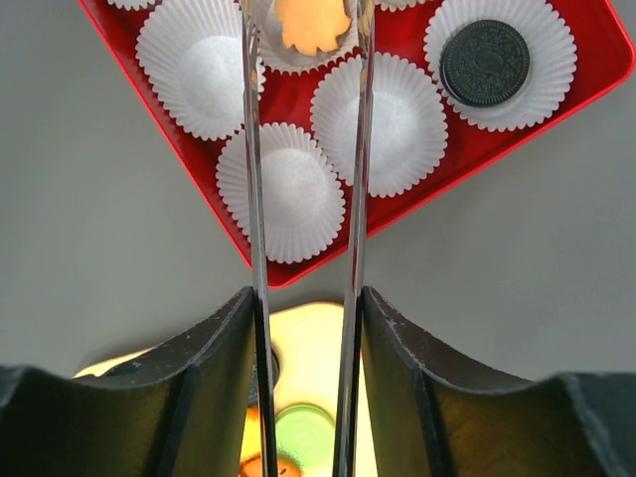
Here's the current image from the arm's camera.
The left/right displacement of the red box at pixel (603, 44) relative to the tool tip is 13.6 centimetres to the right.
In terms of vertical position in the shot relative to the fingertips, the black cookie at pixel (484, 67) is further up.
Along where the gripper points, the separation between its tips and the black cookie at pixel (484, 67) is 13.0 centimetres.
